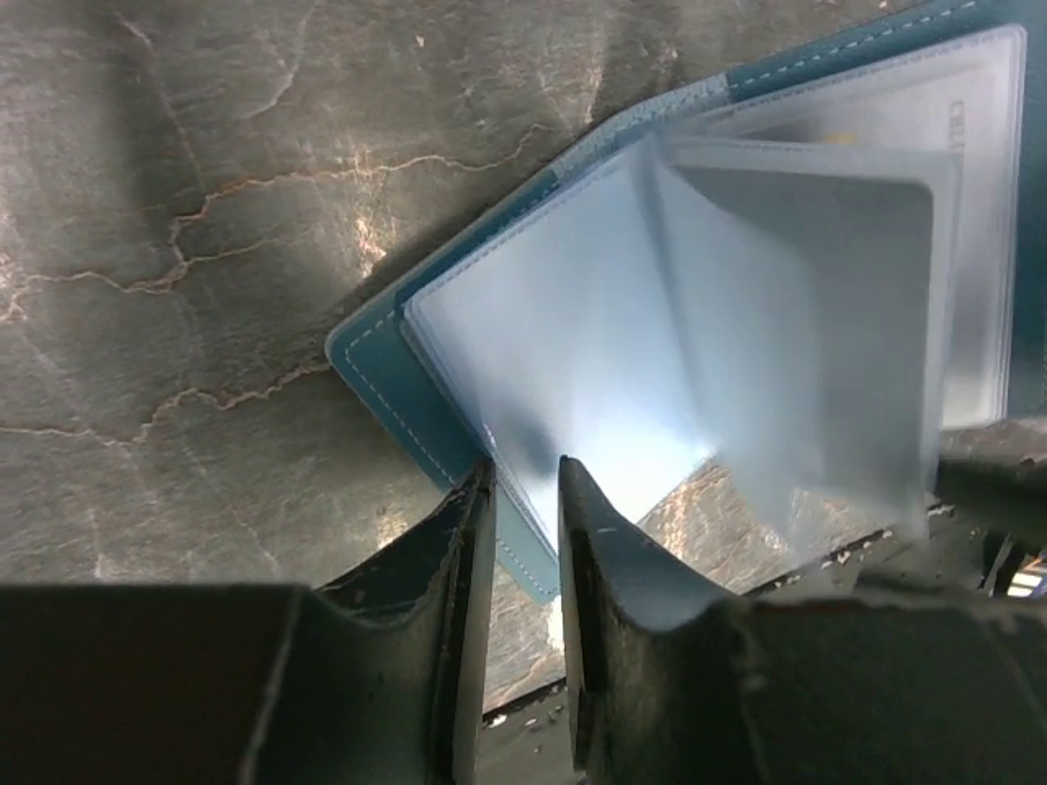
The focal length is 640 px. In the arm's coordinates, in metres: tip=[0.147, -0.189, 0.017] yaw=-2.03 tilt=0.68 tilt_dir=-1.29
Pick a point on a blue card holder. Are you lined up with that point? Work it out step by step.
Blue card holder: at (372, 355)
Going straight down, the gripper lands at: (515, 471)
Error right in the image ≈ -0.030 m
Error up in the image ≈ 0.034 m
Image right, in the arm's axes = (cos(yaw), sin(yaw)) = (cos(-2.03), sin(-2.03)) = (-0.443, -0.896)
Image up, in the arm's axes = (-sin(yaw), cos(yaw)) = (0.896, -0.443)
Move = error right · image right + error up · image up = -0.030 · (-0.443, -0.896) + 0.034 · (0.896, -0.443) = (0.044, 0.012) m
New position = tip + move = (0.147, -0.189) + (0.044, 0.012) = (0.191, -0.177) m
Length of the move = √(0.044² + 0.012²) = 0.046 m
Lined up (within 0.02 m)? 0.046 ≥ 0.02, so no
